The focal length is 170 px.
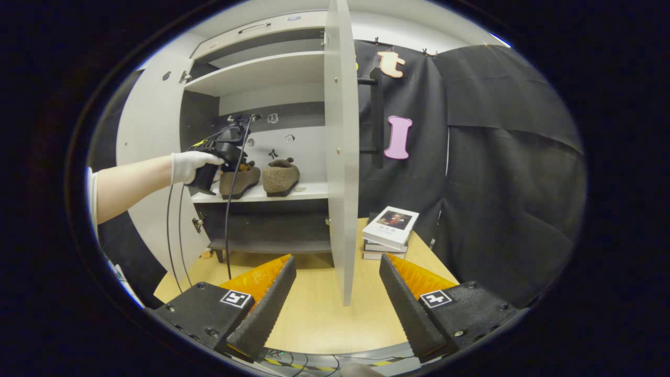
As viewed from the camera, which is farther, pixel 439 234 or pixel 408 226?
pixel 439 234

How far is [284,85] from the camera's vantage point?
55.3 centimetres

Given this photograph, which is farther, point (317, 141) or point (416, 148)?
point (416, 148)

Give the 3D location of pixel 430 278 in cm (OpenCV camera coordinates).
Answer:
(6.4, 6.7, 8.7)

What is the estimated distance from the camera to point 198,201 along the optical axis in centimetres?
40.8

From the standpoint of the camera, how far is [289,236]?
1.804 ft

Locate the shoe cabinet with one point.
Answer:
(261, 68)

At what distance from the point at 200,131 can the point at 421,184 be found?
1.242 meters

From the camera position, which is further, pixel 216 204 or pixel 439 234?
pixel 439 234

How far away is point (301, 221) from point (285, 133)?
0.418 m

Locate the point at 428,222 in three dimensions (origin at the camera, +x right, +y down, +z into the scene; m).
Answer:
(0.704, 0.260, 1.114)

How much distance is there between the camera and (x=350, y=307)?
0.374 meters

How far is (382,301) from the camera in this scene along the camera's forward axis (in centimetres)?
38.5

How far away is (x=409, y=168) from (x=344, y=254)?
0.929m

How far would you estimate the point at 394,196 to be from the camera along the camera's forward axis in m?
1.041

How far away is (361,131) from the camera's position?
2.936 ft

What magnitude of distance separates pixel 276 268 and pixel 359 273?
494mm

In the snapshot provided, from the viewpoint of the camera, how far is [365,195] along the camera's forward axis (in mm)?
1016
